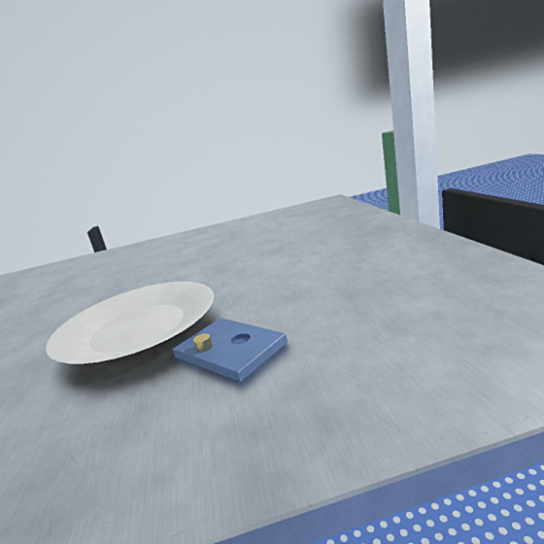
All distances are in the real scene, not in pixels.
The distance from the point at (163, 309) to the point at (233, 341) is 166 millimeters.
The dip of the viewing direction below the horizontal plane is 20°.
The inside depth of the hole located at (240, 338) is 5 millimeters.
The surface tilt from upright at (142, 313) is 89°.
